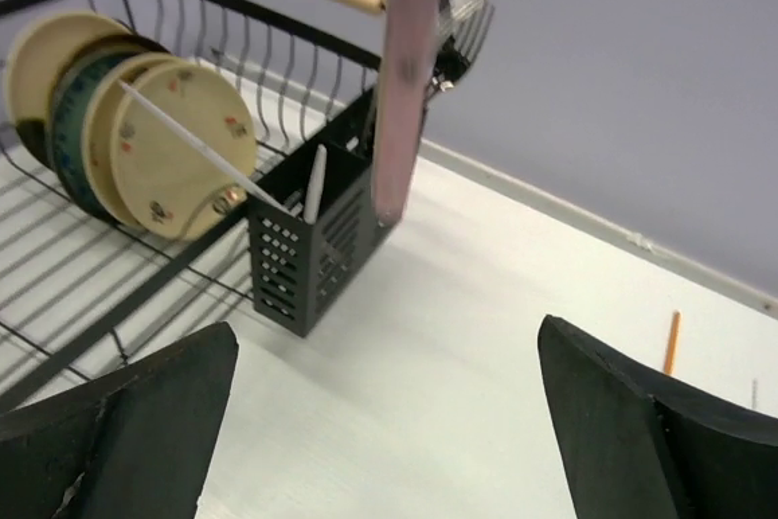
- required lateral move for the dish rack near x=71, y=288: left
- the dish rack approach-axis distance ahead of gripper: 18.4 cm
